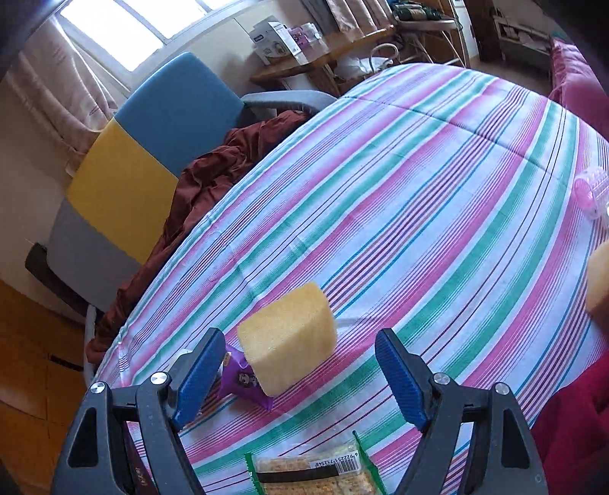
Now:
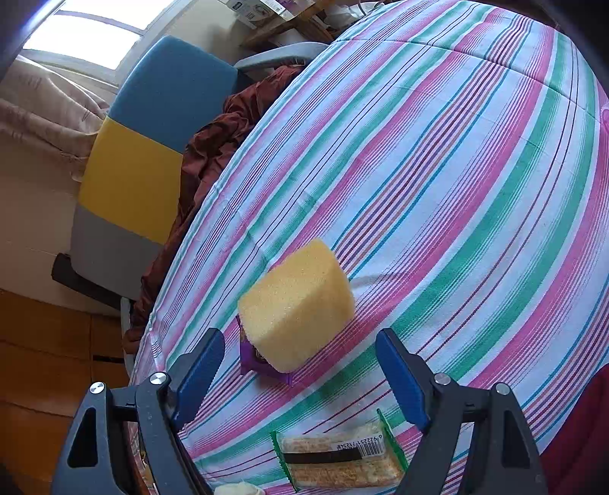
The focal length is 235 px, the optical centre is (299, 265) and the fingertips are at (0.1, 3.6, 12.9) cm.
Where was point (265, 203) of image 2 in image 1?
[258, 243]
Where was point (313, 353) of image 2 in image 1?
[294, 382]
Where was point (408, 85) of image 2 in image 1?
[403, 153]
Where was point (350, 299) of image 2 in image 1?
[334, 335]
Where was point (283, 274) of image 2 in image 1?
[281, 306]
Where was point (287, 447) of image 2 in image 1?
[263, 467]
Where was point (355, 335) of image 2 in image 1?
[334, 368]
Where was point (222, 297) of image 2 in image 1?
[204, 324]
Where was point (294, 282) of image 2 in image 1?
[291, 314]
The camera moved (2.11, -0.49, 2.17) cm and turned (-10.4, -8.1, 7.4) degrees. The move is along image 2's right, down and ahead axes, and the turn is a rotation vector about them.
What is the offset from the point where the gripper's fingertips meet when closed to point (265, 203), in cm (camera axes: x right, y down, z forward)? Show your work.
In image 1: (258, 243)
Lens distortion: small
Corrected for the turn = (258, 243) rotated by (10.4, 8.1, -7.4) degrees = (286, 203)
Disparity in x = 286 - 265 = 21 px
Pixels from centre = 286 - 299 = -13 px
Depth = (focal length × move right - pixels from centre × move ahead) / disparity = (235 × 2.11 - (-13) × 2.17) / 21 = (495.85 - (-28.21)) / 21 = 524.06 / 21 = 25.0 cm
Right of the camera ≈ -3.7 cm
Down from the camera ≈ -6.8 cm
Offset = (right, down, depth) - fingertips = (-3.7, -6.8, 25.0) - (0.1, 3.6, 12.9) = (-3.8, -10.4, 12.1) cm
Is that point where the fingertips would close? no
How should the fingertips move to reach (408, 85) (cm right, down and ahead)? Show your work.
In image 1: (403, 153)
Lens distortion: too large to triangulate
Depth ≈ 16.4 cm
Right of the camera ≈ 11.0 cm
Down from the camera ≈ -18.1 cm
Offset = (right, down, depth) - fingertips = (11.0, -18.1, 16.4) - (0.1, 3.6, 12.9) = (10.9, -21.7, 3.5) cm
Is that point where the fingertips would close? no
